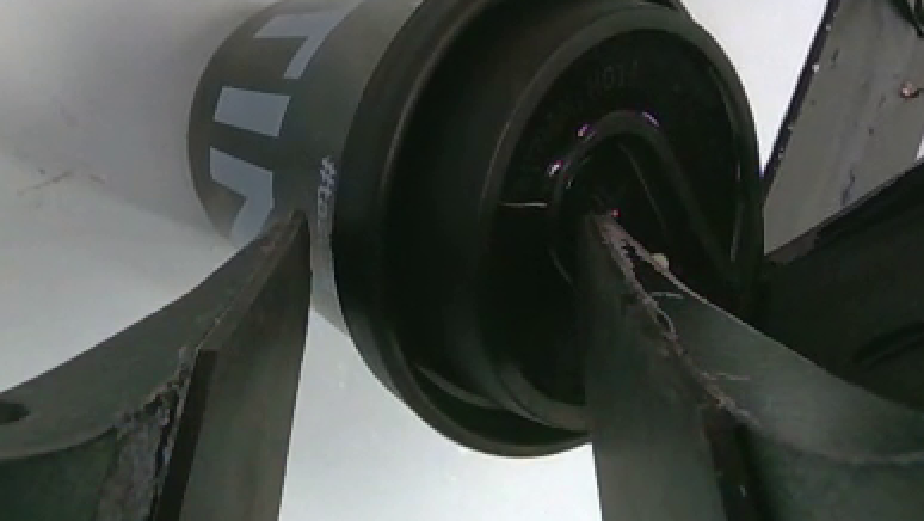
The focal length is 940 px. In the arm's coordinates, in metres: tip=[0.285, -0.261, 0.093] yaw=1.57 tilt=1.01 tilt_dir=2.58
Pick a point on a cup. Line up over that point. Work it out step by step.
Cup: pixel (273, 111)
Where the gripper would land: (435, 240)
Gap right in the image ≈ -0.010 m
Gap up in the image ≈ 0.019 m
Image right, in the arm's axes = (cos(yaw), sin(yaw)) = (cos(1.57), sin(1.57)) = (0.001, 1.000)
Image up, in the arm's axes = (-sin(yaw), cos(yaw)) = (-1.000, 0.001)
Move = gap right * image right + gap up * image up = -0.010 * (0.001, 1.000) + 0.019 * (-1.000, 0.001) = (-0.019, -0.010) m
Target = tip + move = (0.285, -0.261) + (-0.019, -0.010) = (0.266, -0.271) m
Distance to move = sqrt((-0.019)^2 + (-0.010)^2) = 0.021 m
Lined up to begin with (within 0.02 m)? 0.021 >= 0.02, so no
